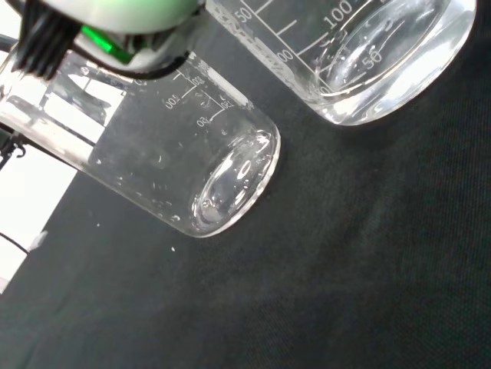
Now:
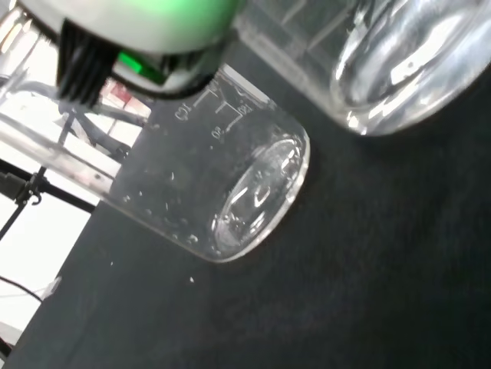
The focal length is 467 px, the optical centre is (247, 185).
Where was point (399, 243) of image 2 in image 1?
[340, 237]
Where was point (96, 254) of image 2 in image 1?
[82, 214]
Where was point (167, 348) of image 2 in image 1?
[148, 307]
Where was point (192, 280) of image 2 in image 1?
[173, 250]
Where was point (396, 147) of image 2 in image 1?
[349, 153]
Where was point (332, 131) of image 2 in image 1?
[302, 129]
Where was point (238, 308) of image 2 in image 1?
[211, 278]
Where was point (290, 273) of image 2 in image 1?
[255, 252]
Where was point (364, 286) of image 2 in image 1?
[311, 269]
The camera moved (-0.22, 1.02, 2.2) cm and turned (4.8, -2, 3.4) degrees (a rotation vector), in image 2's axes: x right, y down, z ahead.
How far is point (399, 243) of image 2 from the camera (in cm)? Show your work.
Match in image 1: (340, 237)
Lens distortion: small
Without the rotation = (340, 237) rotated by (-4.8, 2, -3.4) degrees = (363, 271)
Disparity in x = 363 - 399 = -36 px
Pixels from centre = 363 - 247 = 116 px
Depth = (focal length × move right - pixels from centre × move ahead) / disparity = (467 × (-0.22) - 116 × 2.2) / (-36) = (-102.74 - 255.2) / (-36) = -357.94 / (-36) = 9.9 cm
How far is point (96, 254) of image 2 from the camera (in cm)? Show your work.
Match in image 1: (82, 214)
Lens distortion: small
Without the rotation = (82, 214) rotated by (-4.8, 2, -3.4) degrees = (102, 262)
Disparity in y = 262 - 254 = 8 px, too small to triangulate
Estimated depth ≈ 36.7 cm
